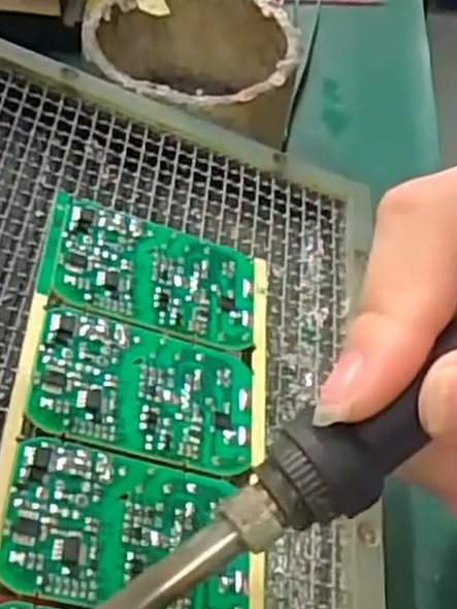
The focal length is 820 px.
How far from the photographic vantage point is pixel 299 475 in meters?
0.159

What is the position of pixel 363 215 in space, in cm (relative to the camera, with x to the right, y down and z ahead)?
(5.1, -3.4, 31.9)

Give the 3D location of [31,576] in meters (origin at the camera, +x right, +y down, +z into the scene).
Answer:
(-0.043, 0.059, 0.173)

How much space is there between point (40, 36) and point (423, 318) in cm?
31.6

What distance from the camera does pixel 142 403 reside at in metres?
0.212

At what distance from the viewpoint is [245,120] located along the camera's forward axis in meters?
0.324

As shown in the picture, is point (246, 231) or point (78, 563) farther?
point (246, 231)

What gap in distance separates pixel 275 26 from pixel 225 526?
0.256 m

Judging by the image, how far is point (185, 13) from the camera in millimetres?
372

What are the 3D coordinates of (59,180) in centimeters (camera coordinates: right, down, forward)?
(-5.7, -4.1, 27.4)

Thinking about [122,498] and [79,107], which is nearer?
[122,498]

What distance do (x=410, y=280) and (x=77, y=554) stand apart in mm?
94

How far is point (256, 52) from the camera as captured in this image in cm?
37.7

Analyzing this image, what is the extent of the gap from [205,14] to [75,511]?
26.2 cm

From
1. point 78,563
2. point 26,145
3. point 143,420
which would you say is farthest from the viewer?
point 26,145

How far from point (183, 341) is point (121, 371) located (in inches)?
0.88

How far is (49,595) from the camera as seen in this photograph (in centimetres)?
17.2

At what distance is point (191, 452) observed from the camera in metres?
0.210

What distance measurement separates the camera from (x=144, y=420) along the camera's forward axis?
0.687ft

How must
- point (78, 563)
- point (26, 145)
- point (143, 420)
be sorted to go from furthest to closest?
point (26, 145)
point (143, 420)
point (78, 563)

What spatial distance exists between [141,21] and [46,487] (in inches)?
9.68

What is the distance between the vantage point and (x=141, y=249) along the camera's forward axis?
0.241 metres
